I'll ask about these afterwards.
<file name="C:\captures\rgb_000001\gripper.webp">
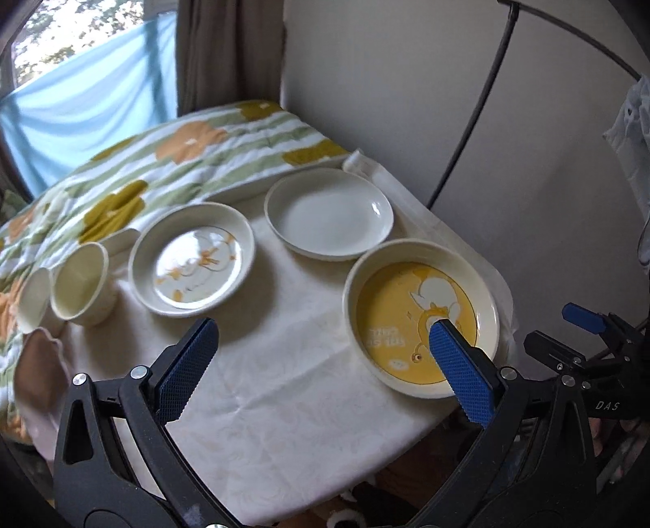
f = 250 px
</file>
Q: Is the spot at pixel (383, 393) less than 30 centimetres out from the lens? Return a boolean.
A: true
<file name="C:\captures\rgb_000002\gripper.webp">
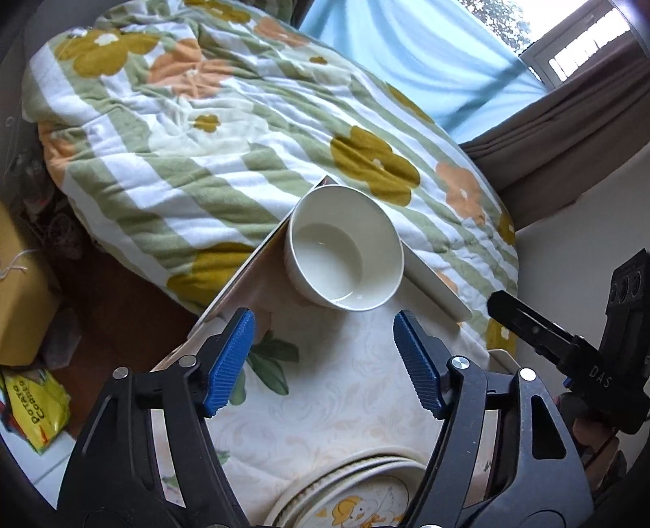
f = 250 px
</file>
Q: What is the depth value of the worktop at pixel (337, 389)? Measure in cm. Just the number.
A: 20.5
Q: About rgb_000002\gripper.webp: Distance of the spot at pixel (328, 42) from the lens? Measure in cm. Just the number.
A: 101.0
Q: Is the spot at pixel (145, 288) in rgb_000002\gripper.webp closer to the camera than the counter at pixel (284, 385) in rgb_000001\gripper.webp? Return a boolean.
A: false
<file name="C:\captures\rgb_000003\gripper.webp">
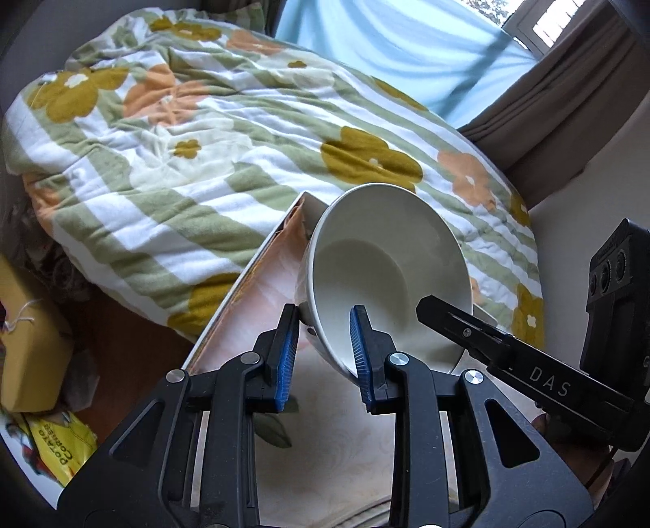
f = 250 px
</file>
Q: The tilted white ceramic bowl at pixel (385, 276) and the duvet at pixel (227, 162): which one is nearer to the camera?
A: tilted white ceramic bowl
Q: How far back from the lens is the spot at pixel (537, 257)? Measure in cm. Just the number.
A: 87.7
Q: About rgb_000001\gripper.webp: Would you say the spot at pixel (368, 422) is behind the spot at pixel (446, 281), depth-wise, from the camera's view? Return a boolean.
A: false
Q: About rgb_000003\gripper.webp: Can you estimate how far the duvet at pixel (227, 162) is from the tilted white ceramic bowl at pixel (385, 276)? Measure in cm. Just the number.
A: 42.2
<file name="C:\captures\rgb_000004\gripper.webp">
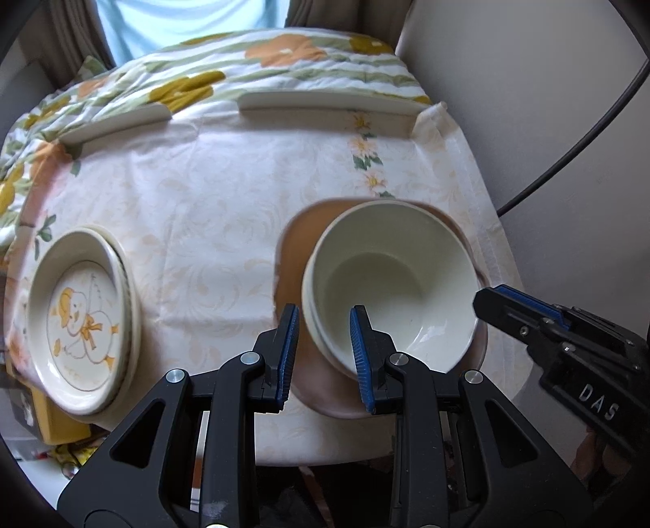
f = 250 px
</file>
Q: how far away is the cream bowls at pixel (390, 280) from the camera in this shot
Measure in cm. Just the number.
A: 16.4
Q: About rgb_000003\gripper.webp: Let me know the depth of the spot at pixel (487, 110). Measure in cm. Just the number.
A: 84.4
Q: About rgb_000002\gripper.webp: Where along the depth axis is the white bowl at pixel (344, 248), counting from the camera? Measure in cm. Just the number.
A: 26.0
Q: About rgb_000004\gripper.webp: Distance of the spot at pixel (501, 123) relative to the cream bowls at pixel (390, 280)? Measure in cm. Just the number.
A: 69.2
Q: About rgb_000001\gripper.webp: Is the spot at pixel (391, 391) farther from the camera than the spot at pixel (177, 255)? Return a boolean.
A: false
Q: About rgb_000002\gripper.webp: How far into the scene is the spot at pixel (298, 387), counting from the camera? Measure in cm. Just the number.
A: 19.0
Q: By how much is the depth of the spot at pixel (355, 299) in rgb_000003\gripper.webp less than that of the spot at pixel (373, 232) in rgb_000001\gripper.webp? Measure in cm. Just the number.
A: 20.2
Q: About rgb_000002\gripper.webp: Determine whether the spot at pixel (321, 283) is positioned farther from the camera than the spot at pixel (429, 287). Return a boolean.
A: false
